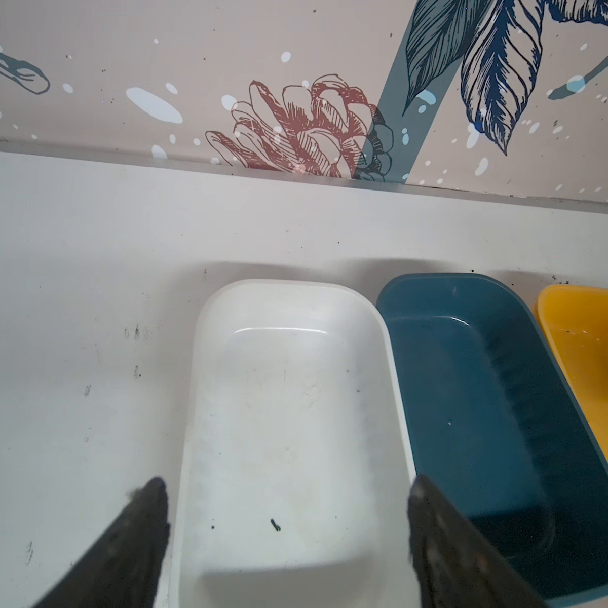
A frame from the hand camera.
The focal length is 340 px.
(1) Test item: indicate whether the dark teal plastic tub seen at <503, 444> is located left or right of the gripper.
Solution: Right.
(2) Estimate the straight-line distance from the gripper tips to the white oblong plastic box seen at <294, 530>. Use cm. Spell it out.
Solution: Twenty-one centimetres.
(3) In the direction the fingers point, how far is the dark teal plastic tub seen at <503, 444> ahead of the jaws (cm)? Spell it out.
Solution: Seventeen centimetres.
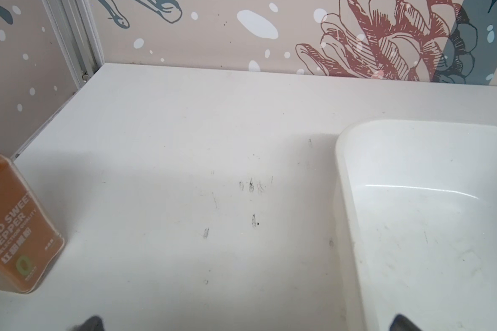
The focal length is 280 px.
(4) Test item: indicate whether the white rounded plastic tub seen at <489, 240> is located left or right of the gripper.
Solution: Right.
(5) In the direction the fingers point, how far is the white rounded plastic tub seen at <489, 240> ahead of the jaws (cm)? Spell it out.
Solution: Eleven centimetres.
